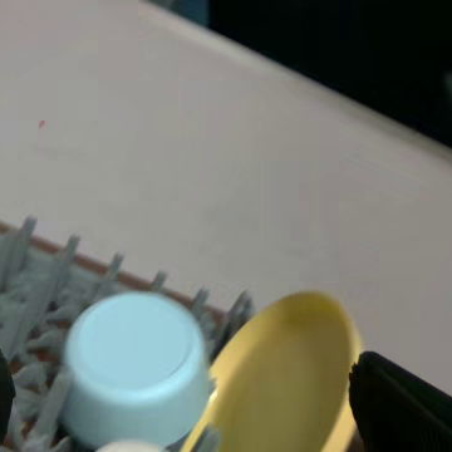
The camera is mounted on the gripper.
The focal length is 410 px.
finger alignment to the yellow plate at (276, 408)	Right 2.9 in and down 7.4 in
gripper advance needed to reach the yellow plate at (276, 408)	5.7 in
